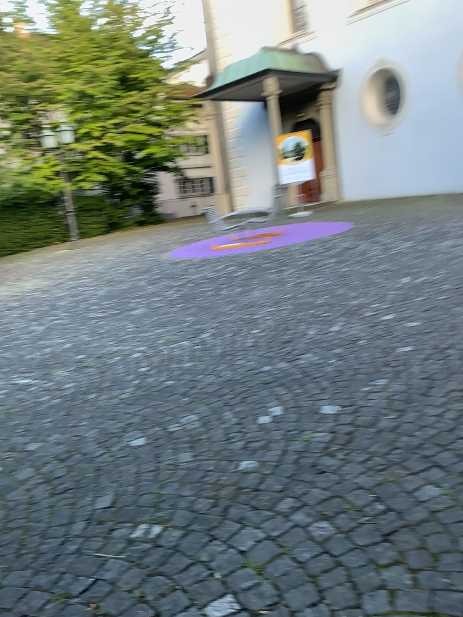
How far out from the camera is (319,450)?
8.66ft

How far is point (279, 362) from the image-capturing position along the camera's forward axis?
3.92 m

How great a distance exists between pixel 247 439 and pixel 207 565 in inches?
37.3

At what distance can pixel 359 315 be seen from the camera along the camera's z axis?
4731mm

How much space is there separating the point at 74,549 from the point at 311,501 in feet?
3.11

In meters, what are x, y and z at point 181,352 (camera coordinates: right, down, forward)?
(-0.41, 0.35, 4.56)

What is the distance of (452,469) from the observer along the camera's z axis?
225 cm

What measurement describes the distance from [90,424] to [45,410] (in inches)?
21.7

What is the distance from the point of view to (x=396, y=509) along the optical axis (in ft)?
6.81

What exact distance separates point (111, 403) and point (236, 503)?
64.8 inches

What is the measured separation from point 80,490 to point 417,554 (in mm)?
1585

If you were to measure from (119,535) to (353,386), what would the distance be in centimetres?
162

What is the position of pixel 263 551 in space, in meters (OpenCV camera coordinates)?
(0.11, 0.85, 1.99)

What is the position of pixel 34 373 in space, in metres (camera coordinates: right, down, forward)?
(-1.64, 0.54, 4.75)

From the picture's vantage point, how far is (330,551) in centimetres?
192

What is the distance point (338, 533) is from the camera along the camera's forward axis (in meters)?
2.01

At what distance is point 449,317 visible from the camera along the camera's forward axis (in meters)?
4.22

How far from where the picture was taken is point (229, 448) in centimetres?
285
